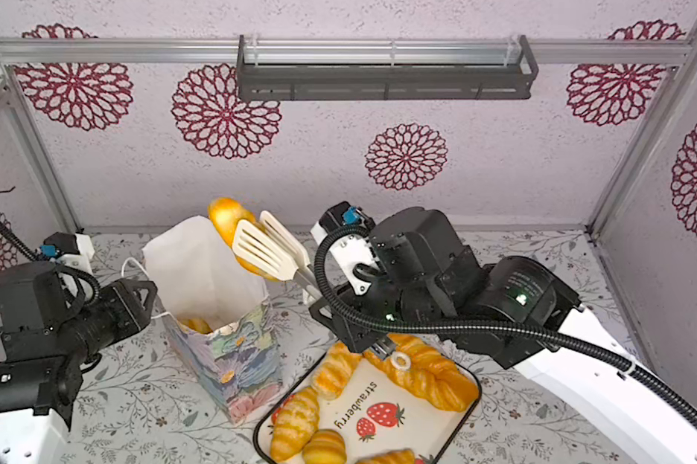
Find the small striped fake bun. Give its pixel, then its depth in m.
(324, 453), 0.870 m
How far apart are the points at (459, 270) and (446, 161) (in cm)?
74.5
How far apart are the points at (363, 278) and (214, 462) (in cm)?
51.7
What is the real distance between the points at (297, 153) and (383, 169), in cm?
18.8
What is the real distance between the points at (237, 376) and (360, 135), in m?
0.553
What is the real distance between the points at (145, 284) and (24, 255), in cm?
15.1
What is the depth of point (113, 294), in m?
0.647
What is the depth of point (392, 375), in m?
0.980
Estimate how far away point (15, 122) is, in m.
1.024
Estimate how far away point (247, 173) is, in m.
1.174
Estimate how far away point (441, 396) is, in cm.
94.3
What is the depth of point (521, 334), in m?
0.428
